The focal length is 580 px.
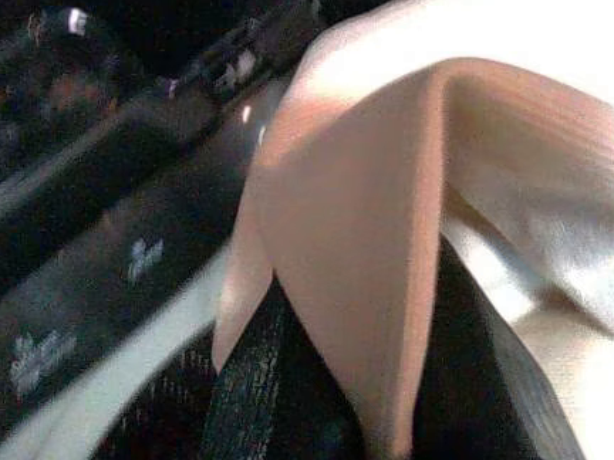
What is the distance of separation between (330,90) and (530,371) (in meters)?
0.054

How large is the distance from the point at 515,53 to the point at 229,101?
266 millimetres

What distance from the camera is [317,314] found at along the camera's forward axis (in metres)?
0.067

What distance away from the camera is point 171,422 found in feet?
0.216

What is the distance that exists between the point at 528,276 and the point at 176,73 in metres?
0.280

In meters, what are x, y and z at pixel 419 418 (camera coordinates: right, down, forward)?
(0.012, 0.019, 0.061)

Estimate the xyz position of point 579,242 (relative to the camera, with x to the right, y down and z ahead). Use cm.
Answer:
(3.8, 0.2, 8.0)

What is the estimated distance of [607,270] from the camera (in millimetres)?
81

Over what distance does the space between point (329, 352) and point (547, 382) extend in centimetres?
2.4

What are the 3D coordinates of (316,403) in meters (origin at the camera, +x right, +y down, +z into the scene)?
(0.001, 0.018, 0.062)

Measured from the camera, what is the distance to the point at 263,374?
0.063 metres

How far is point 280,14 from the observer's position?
34.9cm

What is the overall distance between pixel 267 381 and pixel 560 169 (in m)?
0.041

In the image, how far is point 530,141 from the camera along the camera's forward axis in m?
0.064

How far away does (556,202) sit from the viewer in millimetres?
74

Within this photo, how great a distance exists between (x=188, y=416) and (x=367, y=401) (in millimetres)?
20

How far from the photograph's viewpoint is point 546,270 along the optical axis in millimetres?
86

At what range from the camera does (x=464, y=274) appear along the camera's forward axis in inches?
2.58
